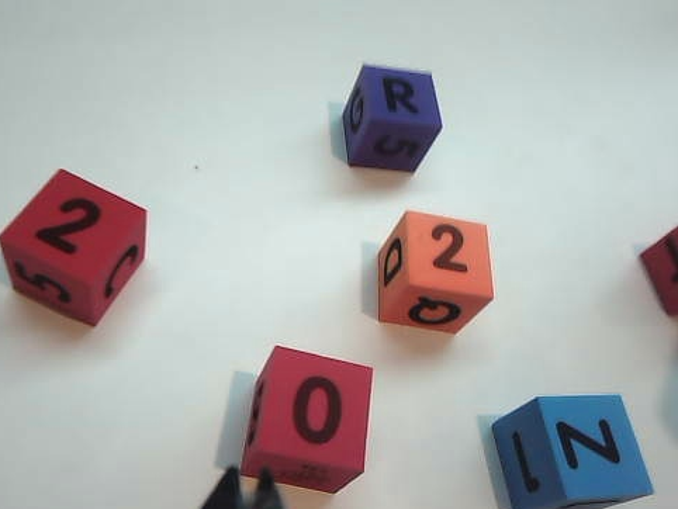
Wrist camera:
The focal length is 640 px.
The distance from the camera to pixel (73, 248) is 0.305 m.
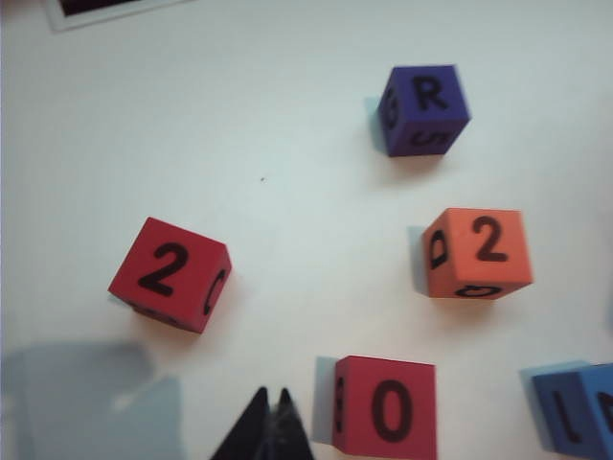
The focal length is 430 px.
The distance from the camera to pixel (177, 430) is 0.269 m.
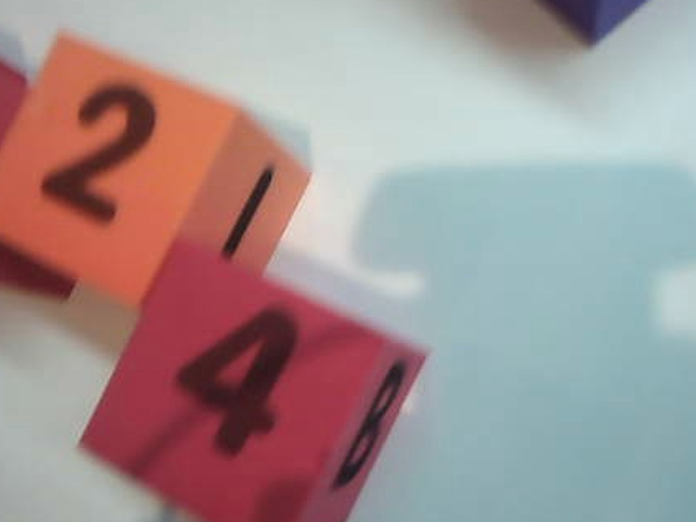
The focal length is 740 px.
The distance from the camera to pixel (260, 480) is 0.141 m.
